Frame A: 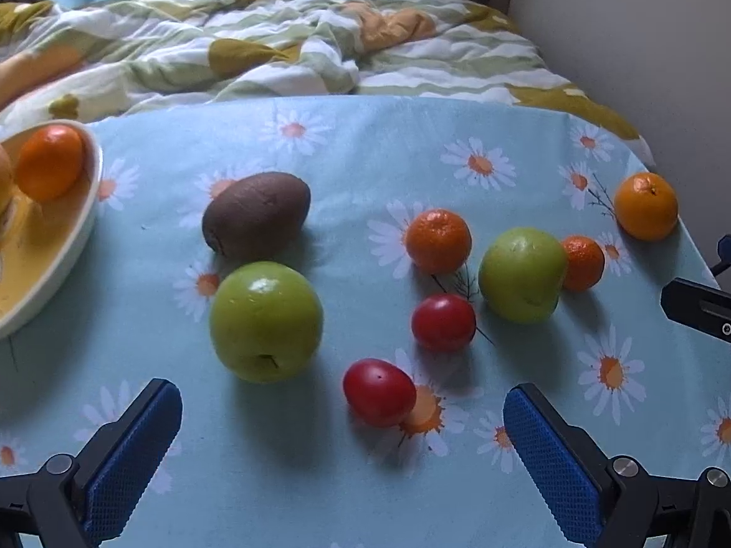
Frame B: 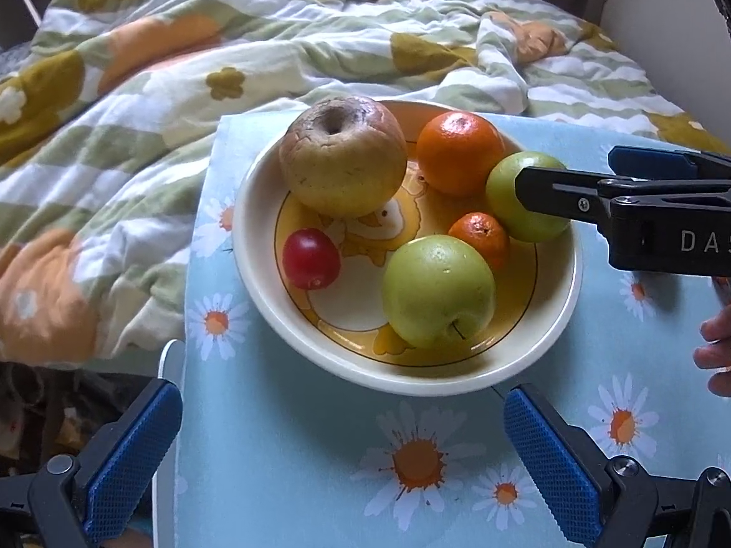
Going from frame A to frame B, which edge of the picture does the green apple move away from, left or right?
Left
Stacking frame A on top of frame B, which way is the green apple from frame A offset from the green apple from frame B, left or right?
Left
